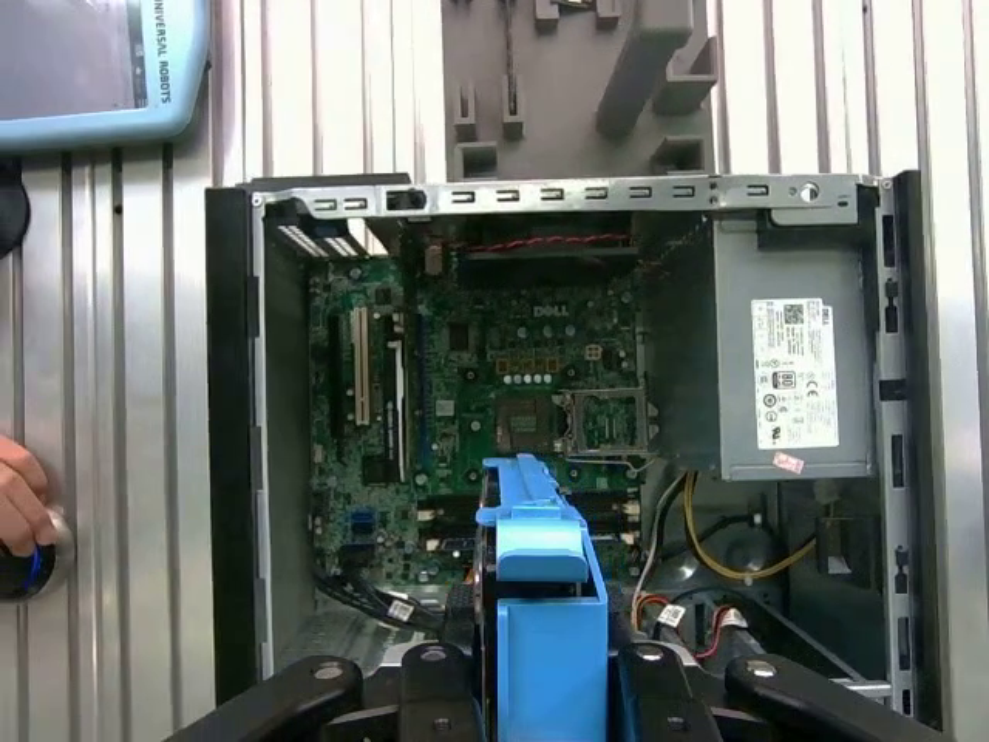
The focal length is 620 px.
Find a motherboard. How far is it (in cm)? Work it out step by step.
Pixel: (441, 371)
Opposite edges: (312, 417), (649, 412)
Apparent size = √((649 − 312)² + (417 − 412)²) = 337 px
Physical size ≈ 24.5 cm
Distance = focal length × physical size ÷ apparent size = 620 × 24.5 ÷ 337 = 45.1 cm
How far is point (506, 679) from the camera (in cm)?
11.2
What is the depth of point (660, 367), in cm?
42.6
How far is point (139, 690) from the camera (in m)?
0.470
